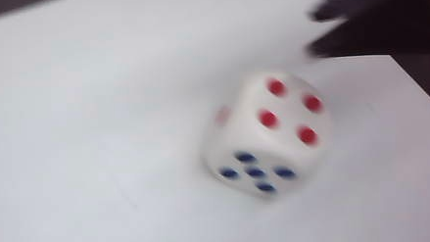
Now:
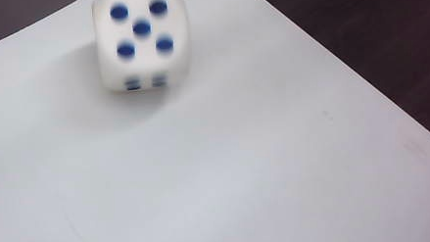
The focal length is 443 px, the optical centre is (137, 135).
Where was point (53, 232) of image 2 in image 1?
[100, 182]
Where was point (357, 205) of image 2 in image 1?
[391, 202]
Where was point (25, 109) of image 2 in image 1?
[85, 65]
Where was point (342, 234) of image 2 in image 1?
[373, 227]
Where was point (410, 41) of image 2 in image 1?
out of view
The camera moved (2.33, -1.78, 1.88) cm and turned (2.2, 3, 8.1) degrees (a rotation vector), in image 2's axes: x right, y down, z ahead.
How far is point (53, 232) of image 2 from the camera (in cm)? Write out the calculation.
In image 1: (100, 182)
Lens distortion: small
With the camera's turn undone = (100, 182) rotated by (-2.2, -3, -8.1) degrees = (85, 206)
Disparity in x = 85 - 53 = 32 px
Pixels from centre = 85 - 137 = -52 px
Depth = (focal length × move right - pixels from centre × move ahead) / disparity = (443 × 2.33 - (-52) × 1.88) / 32 = (1032.19 - (-97.76)) / 32 = 1129.95 / 32 = 35.3 cm
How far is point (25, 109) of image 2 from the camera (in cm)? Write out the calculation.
In image 1: (85, 65)
Lens distortion: small
With the camera's turn undone = (85, 65) rotated by (-2.2, -3, -8.1) degrees = (54, 91)
Disparity in x = 54 - 25 = 29 px
Pixels from centre = 54 - 137 = -83 px
Depth = (focal length × move right - pixels from centre × move ahead) / disparity = (443 × 2.33 - (-83) × 1.88) / 29 = (1032.19 - (-156.04)) / 29 = 1188.23 / 29 = 41.0 cm
